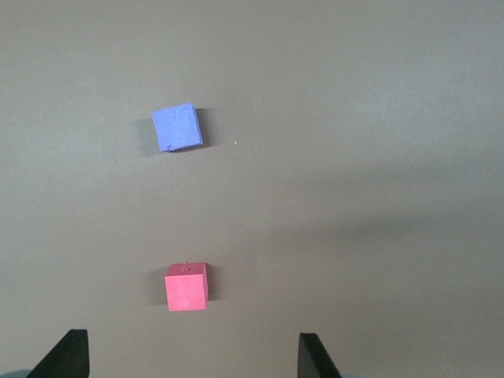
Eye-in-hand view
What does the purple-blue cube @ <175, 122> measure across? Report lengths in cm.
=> 6.1
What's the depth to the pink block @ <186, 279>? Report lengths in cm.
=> 55.6
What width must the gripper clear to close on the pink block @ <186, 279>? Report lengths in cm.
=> 6.3
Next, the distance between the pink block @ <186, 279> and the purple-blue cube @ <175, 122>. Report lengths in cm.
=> 23.7
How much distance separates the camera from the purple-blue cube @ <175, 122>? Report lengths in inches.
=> 20.3
